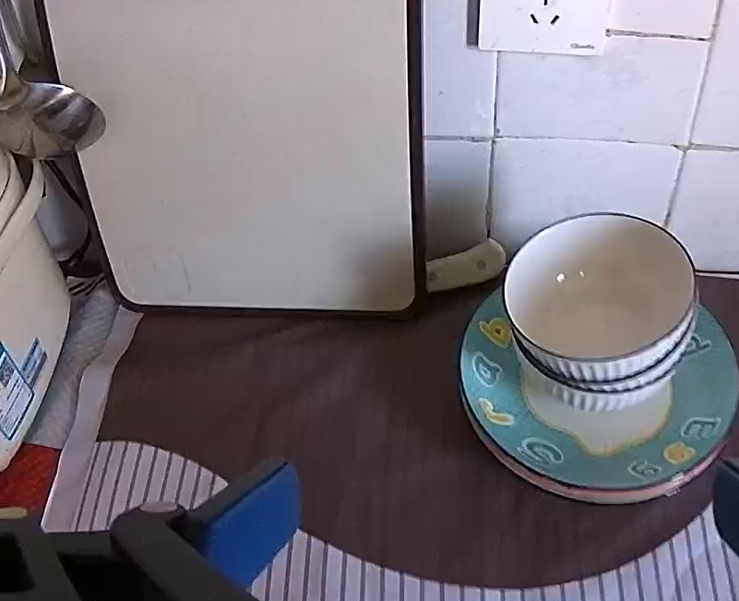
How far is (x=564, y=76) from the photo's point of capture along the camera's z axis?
0.452 metres

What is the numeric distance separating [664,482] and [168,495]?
13.16 inches

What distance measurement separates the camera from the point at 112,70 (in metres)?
0.441

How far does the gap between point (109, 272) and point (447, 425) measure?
308 millimetres

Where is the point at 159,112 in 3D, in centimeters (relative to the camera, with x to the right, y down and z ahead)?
(-15.0, -13.0, 45.8)

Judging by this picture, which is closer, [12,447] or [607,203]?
[12,447]

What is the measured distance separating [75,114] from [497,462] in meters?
0.380

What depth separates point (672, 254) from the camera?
0.398m

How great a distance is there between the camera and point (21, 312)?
0.474 meters

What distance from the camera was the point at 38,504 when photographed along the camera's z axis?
0.467 m

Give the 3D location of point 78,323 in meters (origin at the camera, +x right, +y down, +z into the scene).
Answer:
(-0.260, 0.019, 0.577)

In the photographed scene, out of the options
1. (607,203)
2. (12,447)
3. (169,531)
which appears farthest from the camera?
(607,203)

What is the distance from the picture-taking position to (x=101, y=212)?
0.518 meters

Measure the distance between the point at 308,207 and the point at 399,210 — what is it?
66mm

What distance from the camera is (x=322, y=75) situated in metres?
0.429

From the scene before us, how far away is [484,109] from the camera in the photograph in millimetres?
481

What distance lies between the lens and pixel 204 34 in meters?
0.419

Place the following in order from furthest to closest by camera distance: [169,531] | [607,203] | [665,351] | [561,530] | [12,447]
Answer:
[607,203], [12,447], [561,530], [665,351], [169,531]

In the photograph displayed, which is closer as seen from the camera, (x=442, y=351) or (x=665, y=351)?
(x=665, y=351)

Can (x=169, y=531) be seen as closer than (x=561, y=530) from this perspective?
Yes

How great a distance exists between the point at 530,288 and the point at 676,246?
96mm

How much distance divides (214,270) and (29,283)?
5.93 inches

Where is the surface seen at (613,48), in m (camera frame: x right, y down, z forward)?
(0.161, -0.174, 0.430)
